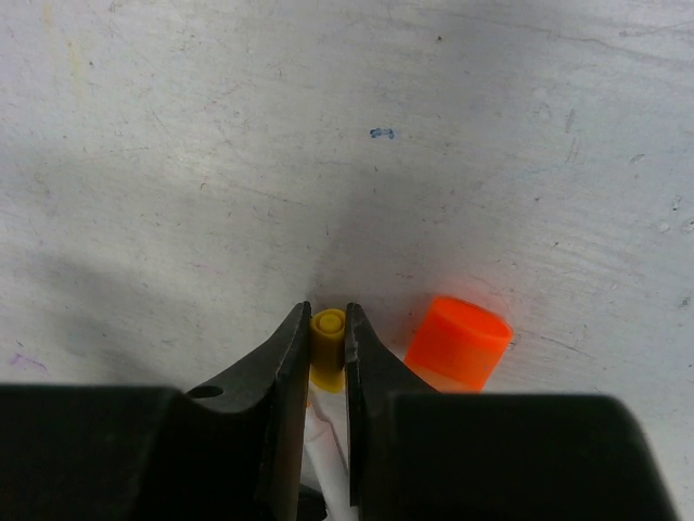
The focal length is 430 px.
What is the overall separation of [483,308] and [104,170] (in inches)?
5.53

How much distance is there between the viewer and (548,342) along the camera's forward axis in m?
0.134

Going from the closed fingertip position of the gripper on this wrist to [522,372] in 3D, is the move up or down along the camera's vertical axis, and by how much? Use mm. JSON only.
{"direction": "down", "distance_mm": 19}

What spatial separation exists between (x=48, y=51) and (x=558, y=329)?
18.6 cm

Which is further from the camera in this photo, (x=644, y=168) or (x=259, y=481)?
(x=644, y=168)

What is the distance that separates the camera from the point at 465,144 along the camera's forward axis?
0.115 metres

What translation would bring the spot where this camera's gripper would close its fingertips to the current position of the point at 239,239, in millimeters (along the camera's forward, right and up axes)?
(0, -32, 26)

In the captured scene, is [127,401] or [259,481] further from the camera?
[259,481]

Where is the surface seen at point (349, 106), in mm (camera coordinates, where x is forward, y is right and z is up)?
(119, 1, 45)

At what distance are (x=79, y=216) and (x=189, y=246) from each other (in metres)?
0.049

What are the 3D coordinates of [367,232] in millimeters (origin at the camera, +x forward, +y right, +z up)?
(135, 6, 11)

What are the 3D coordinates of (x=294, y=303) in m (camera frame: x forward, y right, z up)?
(0.155, -0.019, -0.013)

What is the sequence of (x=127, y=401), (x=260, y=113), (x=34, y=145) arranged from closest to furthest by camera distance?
(x=127, y=401) < (x=260, y=113) < (x=34, y=145)

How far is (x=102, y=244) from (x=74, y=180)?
0.086ft

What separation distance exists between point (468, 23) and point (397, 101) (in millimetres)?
25

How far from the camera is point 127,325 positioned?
0.611ft

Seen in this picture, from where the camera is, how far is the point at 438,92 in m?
0.111

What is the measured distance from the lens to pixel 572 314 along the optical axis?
0.128 metres

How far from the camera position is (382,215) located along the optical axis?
5.15 inches

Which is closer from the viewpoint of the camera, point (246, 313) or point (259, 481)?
point (259, 481)

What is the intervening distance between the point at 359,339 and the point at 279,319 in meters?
0.059

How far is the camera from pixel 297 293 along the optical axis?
15.3 cm

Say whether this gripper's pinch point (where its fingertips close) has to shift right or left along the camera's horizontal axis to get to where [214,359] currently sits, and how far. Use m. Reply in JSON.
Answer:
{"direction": "left", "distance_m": 0.051}

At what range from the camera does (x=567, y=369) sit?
0.136 meters

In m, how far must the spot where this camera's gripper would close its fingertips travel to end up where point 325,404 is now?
0.047

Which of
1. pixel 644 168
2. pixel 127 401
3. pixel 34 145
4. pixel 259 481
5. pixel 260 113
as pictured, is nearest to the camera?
pixel 127 401

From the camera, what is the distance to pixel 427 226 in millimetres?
128
